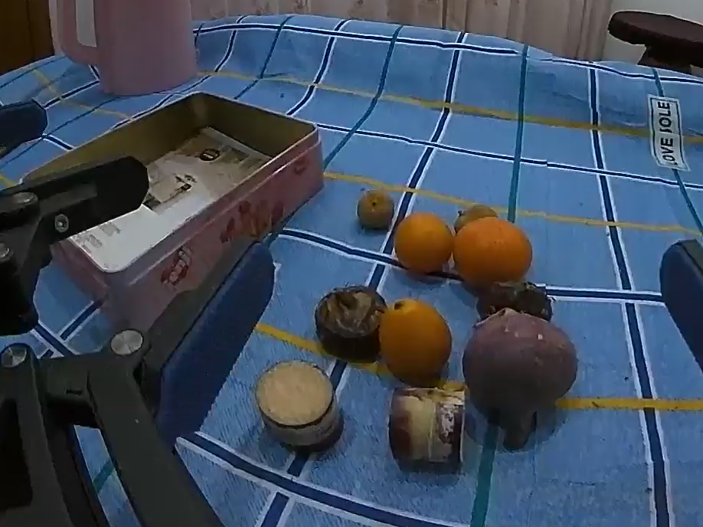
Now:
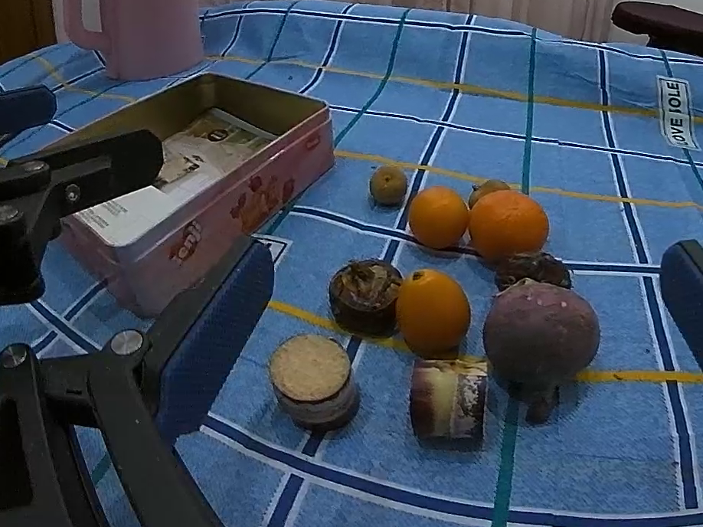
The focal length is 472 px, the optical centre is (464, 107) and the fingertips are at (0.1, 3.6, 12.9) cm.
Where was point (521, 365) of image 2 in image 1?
[500, 393]
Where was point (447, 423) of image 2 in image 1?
[424, 448]
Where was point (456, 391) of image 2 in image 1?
[434, 418]
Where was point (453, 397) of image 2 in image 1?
[430, 424]
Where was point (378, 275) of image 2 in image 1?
[362, 302]
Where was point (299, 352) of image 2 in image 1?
[284, 378]
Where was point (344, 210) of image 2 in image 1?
[332, 233]
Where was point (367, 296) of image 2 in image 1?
[351, 323]
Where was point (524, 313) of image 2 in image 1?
[501, 345]
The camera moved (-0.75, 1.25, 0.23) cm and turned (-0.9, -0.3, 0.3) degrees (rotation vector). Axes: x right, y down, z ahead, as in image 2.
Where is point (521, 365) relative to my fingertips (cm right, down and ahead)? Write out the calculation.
In image 1: (500, 393)
Lens distortion: too large to triangulate
Estimated depth ~ 17.0 cm
Right of the camera ~ 2.3 cm
Down from the camera ~ 10.5 cm
From the fingertips = (right, down, depth) - fingertips = (2.3, 10.5, 17.0) - (0.1, 3.6, 12.9) = (2.2, 6.9, 4.1) cm
If I closed now, would that point be between the fingertips? no
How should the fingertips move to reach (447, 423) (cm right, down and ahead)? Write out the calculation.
In image 1: (424, 448)
Lens distortion: too large to triangulate
Estimated depth ~ 14.5 cm
Right of the camera ~ -0.6 cm
Down from the camera ~ 11.6 cm
From the fingertips = (right, down, depth) - fingertips = (-0.6, 11.6, 14.5) - (0.1, 3.6, 12.9) = (-0.7, 8.0, 1.6) cm
If I closed now, would that point be between the fingertips? no
